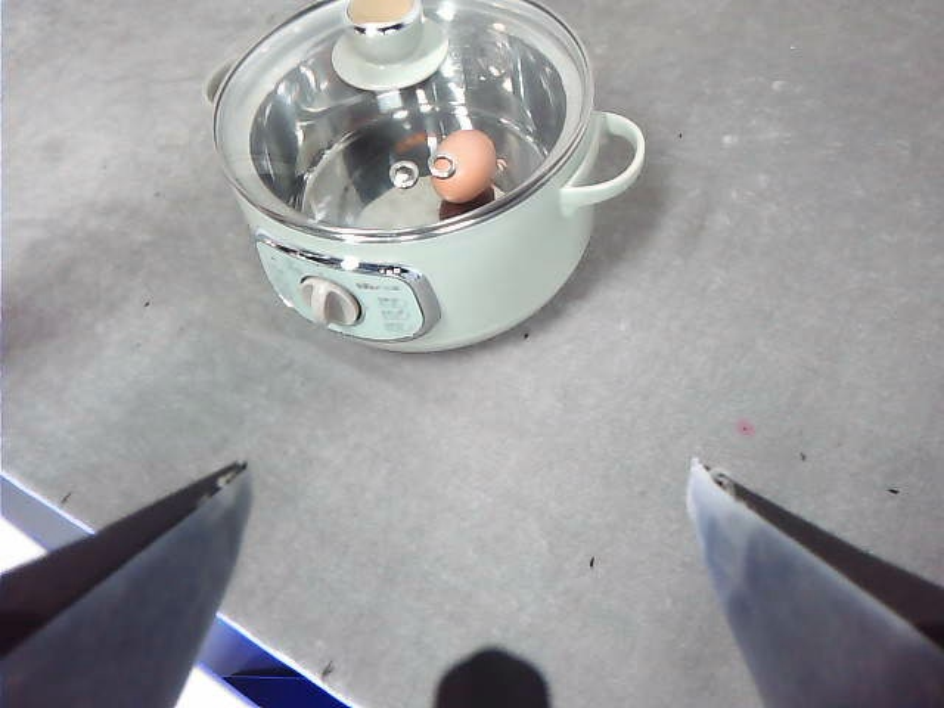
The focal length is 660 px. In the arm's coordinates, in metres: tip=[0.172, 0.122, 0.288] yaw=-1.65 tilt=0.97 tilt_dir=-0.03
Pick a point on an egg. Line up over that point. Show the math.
Egg: pixel (462, 165)
Going straight down, the gripper lands at: (514, 684)
Error right in the picture ≈ -0.025 m
Error up in the picture ≈ 0.284 m
Picture right, in the arm's axes = (cos(yaw), sin(yaw)) = (cos(-1.65), sin(-1.65)) = (-0.079, -0.997)
Picture up, in the arm's axes = (-sin(yaw), cos(yaw)) = (0.997, -0.079)
Move = error right · picture right + error up · picture up = -0.025 · (-0.079, -0.997) + 0.284 · (0.997, -0.079) = (0.285, 0.002) m
Target = tip + move = (0.172, 0.122) + (0.285, 0.002) = (0.457, 0.124) m
Distance to move = √(0.285² + 0.002²) = 0.285 m
Lined up before moving (within 0.02 m)? 0.285 ≥ 0.02, so no
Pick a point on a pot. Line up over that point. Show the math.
Pot: pixel (487, 280)
Going straight down, the gripper lands at: (514, 684)
Error right in the picture ≈ -0.009 m
Error up in the picture ≈ 0.207 m
Picture right, in the arm's axes = (cos(yaw), sin(yaw)) = (cos(-1.65), sin(-1.65)) = (-0.079, -0.997)
Picture up, in the arm's axes = (-sin(yaw), cos(yaw)) = (0.997, -0.079)
Move = error right · picture right + error up · picture up = -0.009 · (-0.079, -0.997) + 0.207 · (0.997, -0.079) = (0.207, -0.007) m
Target = tip + move = (0.172, 0.122) + (0.207, -0.007) = (0.379, 0.115) m
Distance to move = √(0.207² + (-0.007)²) = 0.207 m
Lined up before moving (within 0.02 m)? 0.207 ≥ 0.02, so no
